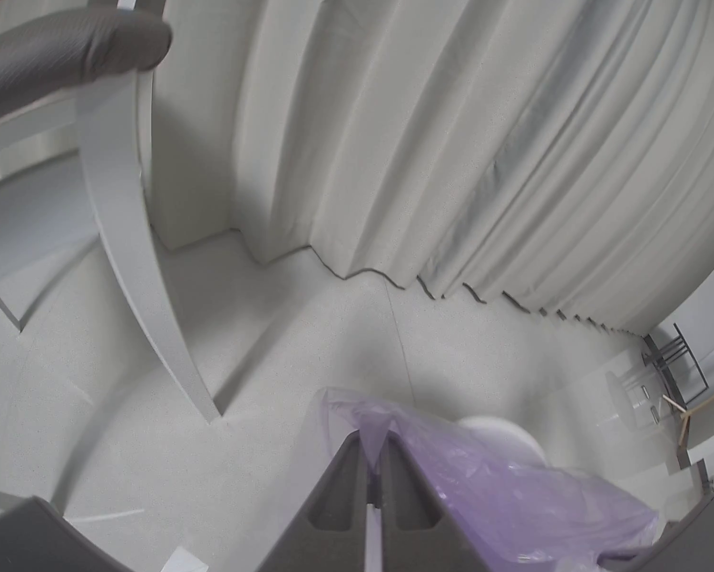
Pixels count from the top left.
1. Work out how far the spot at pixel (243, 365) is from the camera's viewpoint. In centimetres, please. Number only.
40.8
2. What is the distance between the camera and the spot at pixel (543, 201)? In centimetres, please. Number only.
55.7
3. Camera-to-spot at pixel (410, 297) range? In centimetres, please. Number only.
69.2
